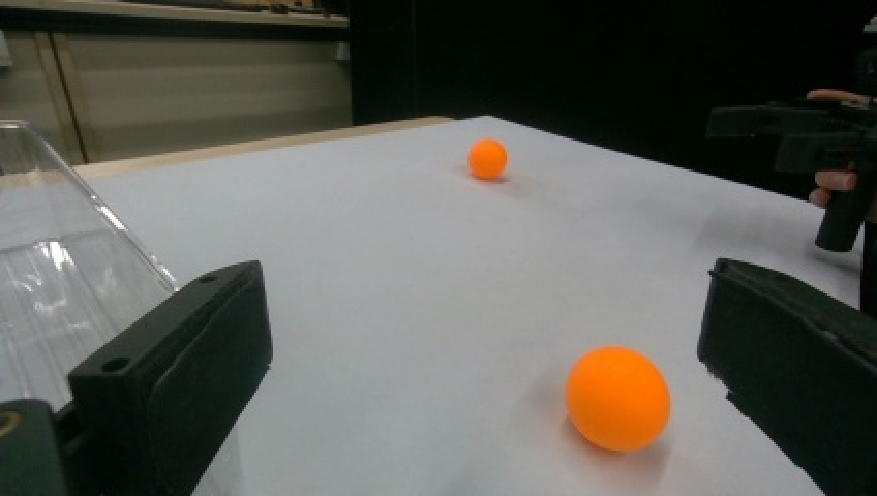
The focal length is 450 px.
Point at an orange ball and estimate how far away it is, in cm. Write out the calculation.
Pixel: (617, 387)
Edges: (565, 399), (669, 399)
Size in the image = 669 − 565 = 104 px
Real size ≈ 3.8 cm
Depth = focal length × real size / size in the image = 450 × 3.8 / 104 = 16.4 cm
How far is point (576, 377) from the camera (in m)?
0.181
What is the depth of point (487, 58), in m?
1.094
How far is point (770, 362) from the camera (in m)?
0.073
